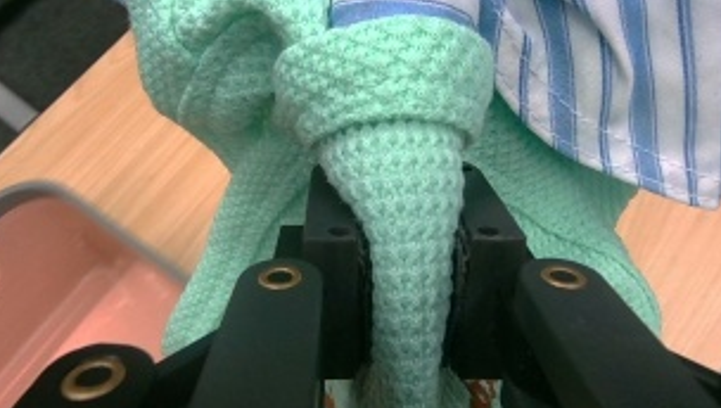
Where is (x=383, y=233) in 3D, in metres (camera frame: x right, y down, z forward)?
(0.004, 0.005, 0.082)

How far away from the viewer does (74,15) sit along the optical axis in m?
1.478

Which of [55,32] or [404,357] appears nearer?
[404,357]

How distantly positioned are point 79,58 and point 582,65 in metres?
1.570

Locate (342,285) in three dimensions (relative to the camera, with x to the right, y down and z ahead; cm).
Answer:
(-0.3, 1.3, 8.1)

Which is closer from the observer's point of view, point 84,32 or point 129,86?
point 129,86

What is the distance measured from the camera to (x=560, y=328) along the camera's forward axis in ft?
0.208

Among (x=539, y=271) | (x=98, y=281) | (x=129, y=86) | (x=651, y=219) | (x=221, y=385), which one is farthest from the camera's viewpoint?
(x=129, y=86)

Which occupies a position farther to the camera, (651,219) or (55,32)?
(55,32)

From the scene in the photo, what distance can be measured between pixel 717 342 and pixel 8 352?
1.303 ft

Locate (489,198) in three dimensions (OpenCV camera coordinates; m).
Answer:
(0.023, -0.001, 0.094)

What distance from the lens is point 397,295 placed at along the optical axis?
81 mm

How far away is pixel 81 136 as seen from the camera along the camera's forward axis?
388mm

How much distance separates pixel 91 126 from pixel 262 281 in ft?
1.238

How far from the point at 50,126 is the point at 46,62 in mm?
1233

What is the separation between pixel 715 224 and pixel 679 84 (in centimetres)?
22.9

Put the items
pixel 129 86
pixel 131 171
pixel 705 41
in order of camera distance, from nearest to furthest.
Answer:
pixel 705 41 → pixel 131 171 → pixel 129 86

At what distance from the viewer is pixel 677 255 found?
0.924 feet

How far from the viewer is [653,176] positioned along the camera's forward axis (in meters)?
0.108

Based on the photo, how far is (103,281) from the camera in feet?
1.071

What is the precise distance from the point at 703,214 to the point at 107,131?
1.314 ft

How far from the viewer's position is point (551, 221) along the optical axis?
0.116 metres

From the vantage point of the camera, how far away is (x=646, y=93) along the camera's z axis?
10.5 centimetres
